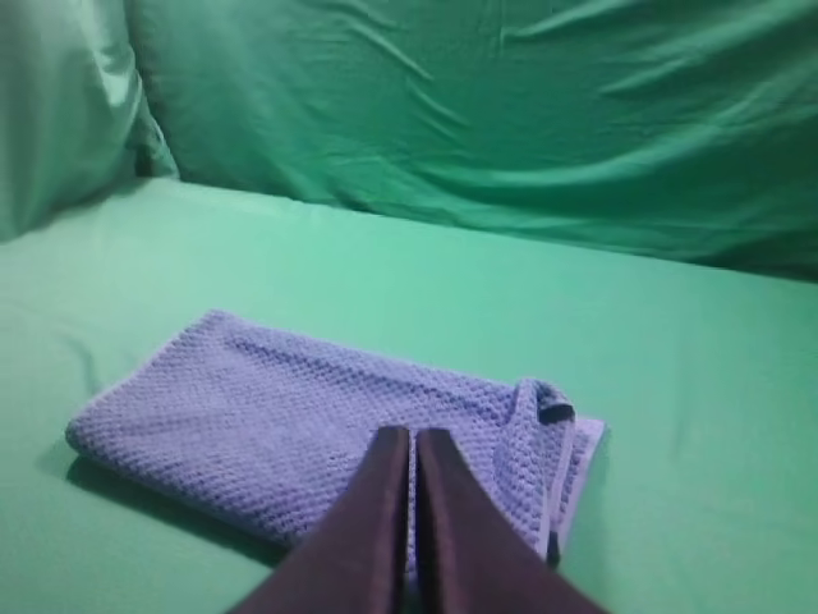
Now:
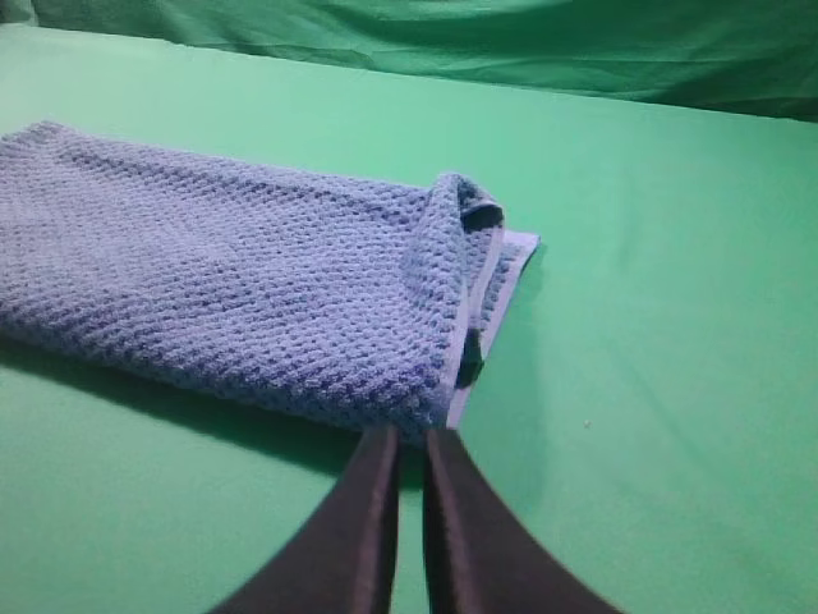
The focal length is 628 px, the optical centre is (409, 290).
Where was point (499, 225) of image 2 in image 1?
[570, 419]
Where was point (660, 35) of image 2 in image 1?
[711, 208]
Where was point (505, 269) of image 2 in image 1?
[576, 461]
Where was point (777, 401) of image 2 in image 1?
[795, 596]
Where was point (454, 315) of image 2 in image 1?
[538, 527]
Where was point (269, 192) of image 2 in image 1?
[388, 385]
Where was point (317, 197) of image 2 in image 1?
[426, 393]
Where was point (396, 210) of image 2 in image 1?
[488, 407]
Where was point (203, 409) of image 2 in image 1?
hidden
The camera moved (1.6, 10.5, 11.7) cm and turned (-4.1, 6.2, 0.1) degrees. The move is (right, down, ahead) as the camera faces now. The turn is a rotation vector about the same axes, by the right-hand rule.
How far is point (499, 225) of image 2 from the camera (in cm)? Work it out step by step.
Same point in image 1: (570, 419)
Lens distortion: small
Corrected for the turn = (570, 419) rotated by (4.1, -6.2, -0.1) degrees = (498, 370)
Disparity in y = 370 − 225 = 145 px
Pixels from centre = 370 − 290 = 80 px
Depth = (focal length × move down − pixels from centre × move ahead) ÷ disparity = (628 × 10.5 − 80 × 11.7) ÷ 145 = (6594 − 936) ÷ 145 = 5658 ÷ 145 = 39.0 cm
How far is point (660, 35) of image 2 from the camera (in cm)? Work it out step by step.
Same point in image 1: (711, 208)
Lens distortion: small
Corrected for the turn = (711, 208) rotated by (4.1, -6.2, -0.1) degrees = (634, 166)
Disparity in y = 166 − 35 = 131 px
Pixels from centre = 166 − 290 = -124 px
Depth = (focal length × move down − pixels from centre × move ahead) ÷ disparity = (628 × 10.5 − (-124) × 11.7) ÷ 131 = (6594 − (-1450.8)) ÷ 131 = 8044.8 ÷ 131 = 61.4 cm
